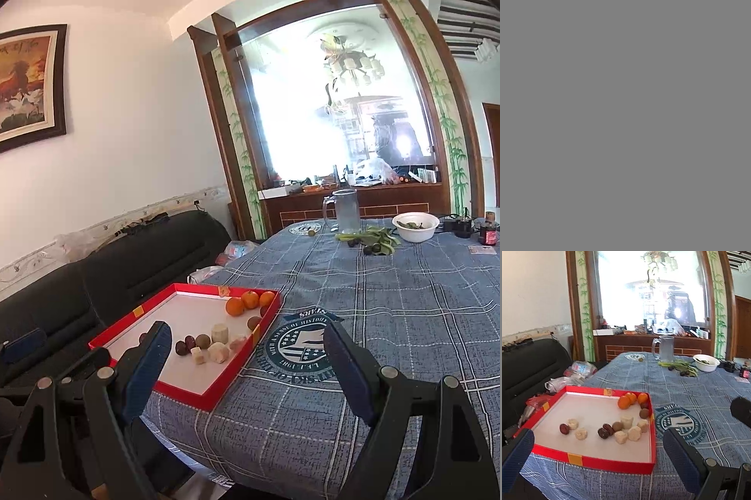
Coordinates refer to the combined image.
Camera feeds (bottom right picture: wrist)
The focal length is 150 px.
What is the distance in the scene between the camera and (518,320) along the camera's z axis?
41.12 inches

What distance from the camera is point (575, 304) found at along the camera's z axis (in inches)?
60.78

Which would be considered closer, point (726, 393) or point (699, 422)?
point (699, 422)

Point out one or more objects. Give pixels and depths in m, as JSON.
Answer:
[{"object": "red tray", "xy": [592, 461], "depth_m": 0.203}]

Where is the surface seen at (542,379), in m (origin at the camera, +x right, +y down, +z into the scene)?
(-0.653, 0.022, 1.073)

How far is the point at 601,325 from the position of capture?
5.353ft

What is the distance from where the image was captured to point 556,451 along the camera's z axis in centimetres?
20.8

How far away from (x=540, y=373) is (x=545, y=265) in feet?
3.953

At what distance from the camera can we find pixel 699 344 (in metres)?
1.335

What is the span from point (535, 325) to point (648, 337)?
1.115 meters

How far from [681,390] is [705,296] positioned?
4.357 feet

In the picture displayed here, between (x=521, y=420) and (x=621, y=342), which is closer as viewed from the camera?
(x=521, y=420)

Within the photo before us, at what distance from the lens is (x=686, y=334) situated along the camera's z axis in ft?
4.505

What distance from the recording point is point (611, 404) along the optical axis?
41.6 centimetres

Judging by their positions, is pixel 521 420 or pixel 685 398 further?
pixel 521 420

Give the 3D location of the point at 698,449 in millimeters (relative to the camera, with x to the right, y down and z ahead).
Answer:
(154, 144, 261)

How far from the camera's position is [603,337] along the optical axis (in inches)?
60.33

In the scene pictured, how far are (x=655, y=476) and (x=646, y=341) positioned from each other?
4.359 ft
